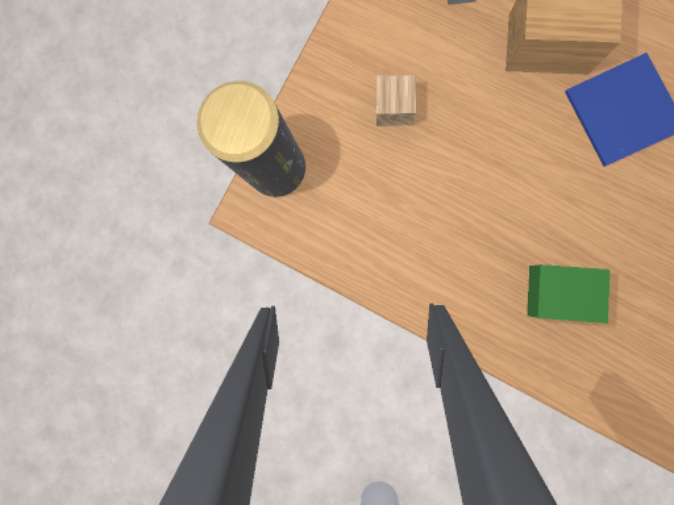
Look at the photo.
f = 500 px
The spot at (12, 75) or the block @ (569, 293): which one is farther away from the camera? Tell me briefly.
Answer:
Farther: the spot at (12, 75)
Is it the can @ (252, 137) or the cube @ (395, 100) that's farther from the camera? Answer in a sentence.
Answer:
It's the cube.
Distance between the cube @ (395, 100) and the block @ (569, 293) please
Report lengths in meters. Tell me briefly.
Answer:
Roughly 0.21 meters.
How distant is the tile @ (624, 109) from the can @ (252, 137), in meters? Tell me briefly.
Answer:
Straight line: 0.32 meters.
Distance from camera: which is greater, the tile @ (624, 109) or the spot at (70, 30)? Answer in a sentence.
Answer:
I'd go with the spot at (70, 30).
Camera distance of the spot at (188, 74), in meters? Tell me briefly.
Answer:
Around 1.32 meters.
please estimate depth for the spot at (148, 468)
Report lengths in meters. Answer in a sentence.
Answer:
It's 1.26 meters away.
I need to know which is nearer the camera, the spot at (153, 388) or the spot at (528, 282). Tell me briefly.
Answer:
Closer: the spot at (528, 282)
